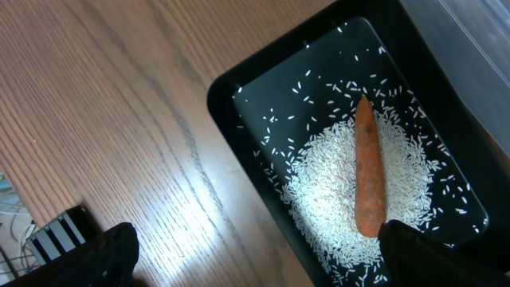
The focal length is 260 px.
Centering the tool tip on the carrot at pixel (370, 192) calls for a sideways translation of one hundred three millimetres right.
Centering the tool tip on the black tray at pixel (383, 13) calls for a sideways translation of one hundred fifteen millimetres right.
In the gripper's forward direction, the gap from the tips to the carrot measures one hundred nineteen millimetres.
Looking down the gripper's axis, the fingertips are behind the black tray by one hundred ninety-one millimetres.
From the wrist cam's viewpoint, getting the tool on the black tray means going up.
